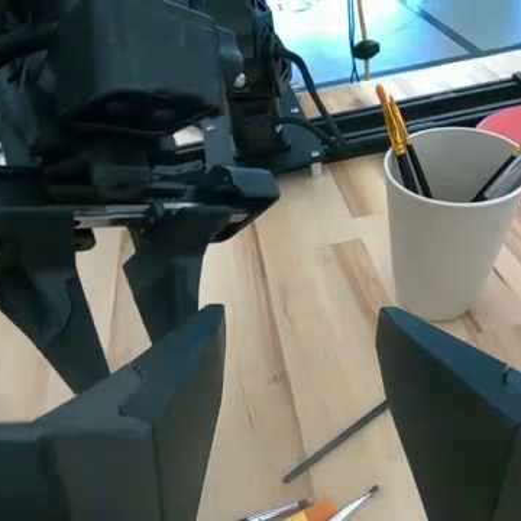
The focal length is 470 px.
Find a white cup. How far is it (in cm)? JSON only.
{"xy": [452, 217], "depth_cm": 26.8}
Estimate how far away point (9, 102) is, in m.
0.179
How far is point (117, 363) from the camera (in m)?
0.369
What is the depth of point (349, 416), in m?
0.310
